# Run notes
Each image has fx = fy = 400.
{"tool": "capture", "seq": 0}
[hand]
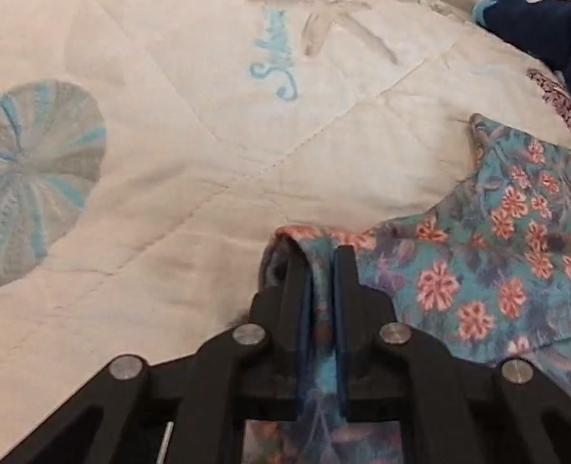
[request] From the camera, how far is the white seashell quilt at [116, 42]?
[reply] About 185 millimeters
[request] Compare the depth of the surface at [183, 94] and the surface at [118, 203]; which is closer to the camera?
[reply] The surface at [118, 203]
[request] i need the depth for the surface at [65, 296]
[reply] About 130 millimeters
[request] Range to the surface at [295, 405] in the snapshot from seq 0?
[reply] About 71 millimeters
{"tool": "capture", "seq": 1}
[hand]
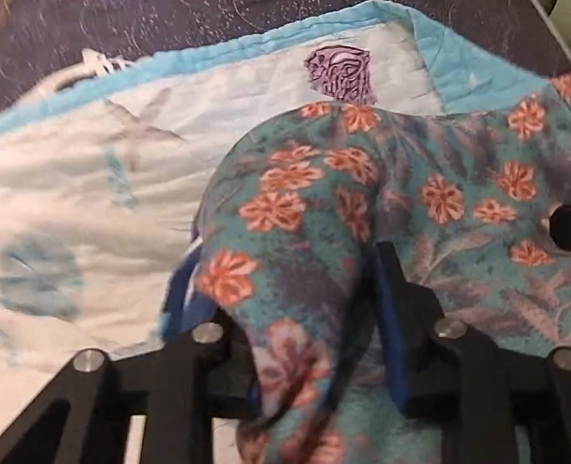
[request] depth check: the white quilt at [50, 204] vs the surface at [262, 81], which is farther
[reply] The surface at [262, 81]
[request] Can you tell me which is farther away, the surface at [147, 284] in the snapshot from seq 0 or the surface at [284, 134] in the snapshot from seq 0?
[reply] The surface at [284, 134] in the snapshot from seq 0
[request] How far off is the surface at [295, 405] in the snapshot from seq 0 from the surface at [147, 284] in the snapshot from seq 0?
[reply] About 85 millimeters
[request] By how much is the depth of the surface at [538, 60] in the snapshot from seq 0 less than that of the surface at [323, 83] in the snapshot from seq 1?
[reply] 99 millimeters
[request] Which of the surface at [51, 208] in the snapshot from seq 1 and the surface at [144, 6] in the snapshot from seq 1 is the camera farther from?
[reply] The surface at [144, 6] in the snapshot from seq 1
